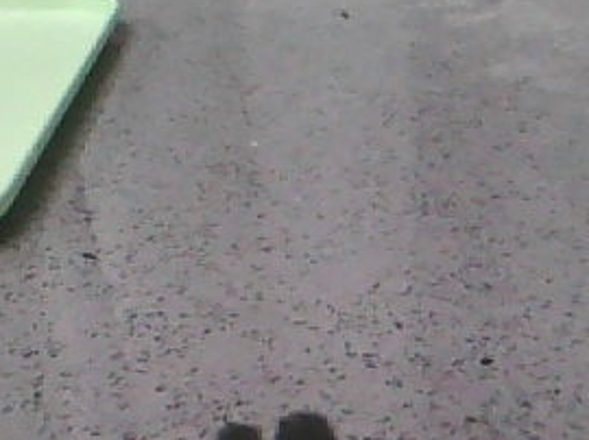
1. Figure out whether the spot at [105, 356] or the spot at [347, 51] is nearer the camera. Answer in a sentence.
Between the spot at [347, 51] and the spot at [105, 356], the lens is nearest to the spot at [105, 356].
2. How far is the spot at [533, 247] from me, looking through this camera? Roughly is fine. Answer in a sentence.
The range from the camera to the spot at [533, 247] is 32 centimetres.
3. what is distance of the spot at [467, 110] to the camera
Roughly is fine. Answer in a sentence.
The spot at [467, 110] lies at roughly 42 centimetres from the camera.
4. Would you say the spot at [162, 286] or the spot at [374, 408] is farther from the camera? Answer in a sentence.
Of the spot at [162, 286] and the spot at [374, 408], the more remote from the camera is the spot at [162, 286].
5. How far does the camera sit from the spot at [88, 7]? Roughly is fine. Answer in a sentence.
In this image, the depth of the spot at [88, 7] is roughly 54 centimetres.
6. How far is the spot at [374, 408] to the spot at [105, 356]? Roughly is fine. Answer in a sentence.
Measured in 3D, the distance from the spot at [374, 408] to the spot at [105, 356] is 7 centimetres.
